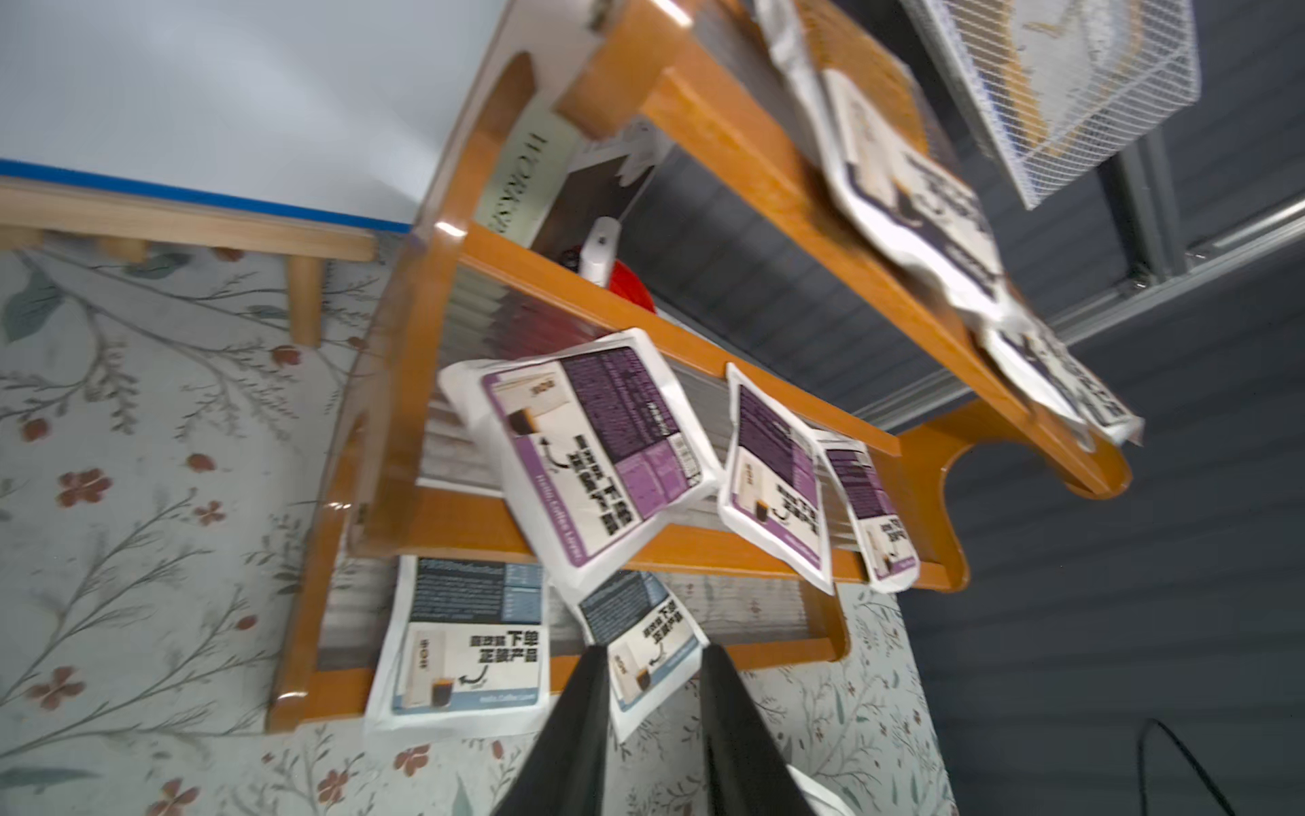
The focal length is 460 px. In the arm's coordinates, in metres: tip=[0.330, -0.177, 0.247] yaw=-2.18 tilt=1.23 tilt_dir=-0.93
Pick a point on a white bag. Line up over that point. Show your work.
White bag: pixel (586, 432)
Going straight down, the gripper lands at: (374, 724)
Offset right in the picture ≈ 0.020 m
Offset up in the picture ≈ 0.096 m
Picture right, in the arm's axes = (cos(yaw), sin(yaw)) = (cos(-2.18), sin(-2.18)) = (-0.572, -0.820)
Picture up, in the arm's axes = (-sin(yaw), cos(yaw)) = (0.820, -0.572)
Move = offset right × picture right + offset up × picture up = 0.020 × (-0.572, -0.820) + 0.096 × (0.820, -0.572) = (0.067, -0.071) m
New position = tip + move = (0.330, -0.177) + (0.067, -0.071) = (0.397, -0.248) m
Length of the move = √(0.067² + (-0.071)²) = 0.098 m
Lined up to begin with (within 0.02 m)? 0.098 ≥ 0.02, so no
